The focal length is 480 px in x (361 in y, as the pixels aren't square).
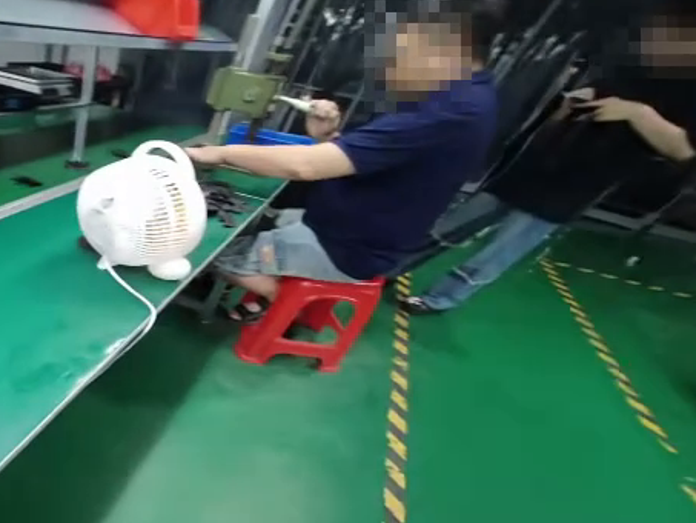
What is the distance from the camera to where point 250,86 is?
1.46 metres

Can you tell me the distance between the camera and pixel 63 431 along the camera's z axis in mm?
849

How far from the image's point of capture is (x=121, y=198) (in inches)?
26.99

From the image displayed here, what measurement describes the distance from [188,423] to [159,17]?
1.33 metres

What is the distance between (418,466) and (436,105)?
4.527ft

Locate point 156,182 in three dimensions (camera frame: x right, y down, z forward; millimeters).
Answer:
(-259, -158, 695)

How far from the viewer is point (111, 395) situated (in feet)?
3.84

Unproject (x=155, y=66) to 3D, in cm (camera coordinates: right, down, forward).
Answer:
(-183.8, -256.0, 503.2)

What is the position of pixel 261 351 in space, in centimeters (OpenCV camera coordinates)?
(-27.3, 41.1, 175.0)

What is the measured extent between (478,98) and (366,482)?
1324 mm

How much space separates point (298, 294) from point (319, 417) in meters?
0.55

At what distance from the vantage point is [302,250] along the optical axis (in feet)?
5.27

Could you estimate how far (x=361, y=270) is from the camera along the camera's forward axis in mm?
1756

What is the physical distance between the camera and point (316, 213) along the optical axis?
1.64m

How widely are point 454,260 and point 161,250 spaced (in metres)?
2.17

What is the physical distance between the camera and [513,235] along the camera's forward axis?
101.28 inches

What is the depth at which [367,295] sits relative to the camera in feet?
6.03
